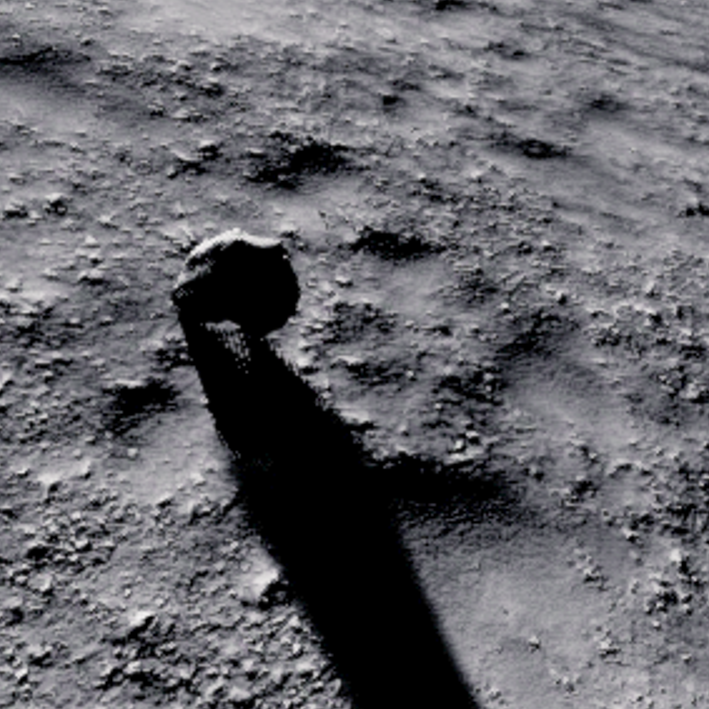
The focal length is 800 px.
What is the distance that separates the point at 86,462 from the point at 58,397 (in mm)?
380

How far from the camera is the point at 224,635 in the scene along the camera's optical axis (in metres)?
3.54

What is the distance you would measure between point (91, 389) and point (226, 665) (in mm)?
1434

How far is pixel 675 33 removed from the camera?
35.8 feet

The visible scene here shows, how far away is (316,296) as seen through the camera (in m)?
5.13

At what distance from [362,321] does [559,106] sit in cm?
433

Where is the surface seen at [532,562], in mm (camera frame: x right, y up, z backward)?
(885, -1016, -4440)

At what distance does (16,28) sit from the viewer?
5.69 metres

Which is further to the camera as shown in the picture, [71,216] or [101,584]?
[71,216]

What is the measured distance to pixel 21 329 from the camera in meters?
4.05

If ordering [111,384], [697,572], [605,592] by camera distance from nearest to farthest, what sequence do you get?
[111,384]
[605,592]
[697,572]

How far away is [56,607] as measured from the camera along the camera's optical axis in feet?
10.9

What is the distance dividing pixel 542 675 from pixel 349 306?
89.1 inches

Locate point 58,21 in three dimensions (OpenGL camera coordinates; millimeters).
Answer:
(-2395, 2688, -5955)

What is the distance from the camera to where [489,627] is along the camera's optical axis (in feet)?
13.4

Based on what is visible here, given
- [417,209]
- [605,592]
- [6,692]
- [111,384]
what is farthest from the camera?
[417,209]

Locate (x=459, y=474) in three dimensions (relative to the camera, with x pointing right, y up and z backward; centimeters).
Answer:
(55, -62, -463)

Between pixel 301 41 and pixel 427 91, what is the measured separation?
1282 millimetres

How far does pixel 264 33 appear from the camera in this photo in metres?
7.01

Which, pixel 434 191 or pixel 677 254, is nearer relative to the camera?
pixel 434 191

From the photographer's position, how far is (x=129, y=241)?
4.77 m

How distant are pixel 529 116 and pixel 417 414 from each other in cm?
422

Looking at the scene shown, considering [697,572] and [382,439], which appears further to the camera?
[697,572]
